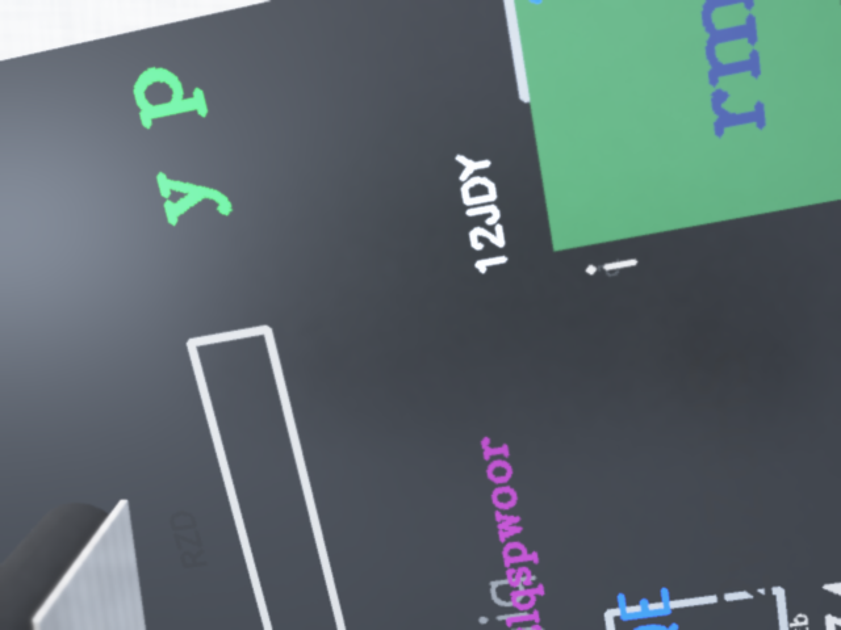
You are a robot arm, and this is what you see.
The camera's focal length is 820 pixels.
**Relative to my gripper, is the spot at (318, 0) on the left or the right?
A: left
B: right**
A

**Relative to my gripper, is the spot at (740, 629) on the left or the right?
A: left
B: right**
B

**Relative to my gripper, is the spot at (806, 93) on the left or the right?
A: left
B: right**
B

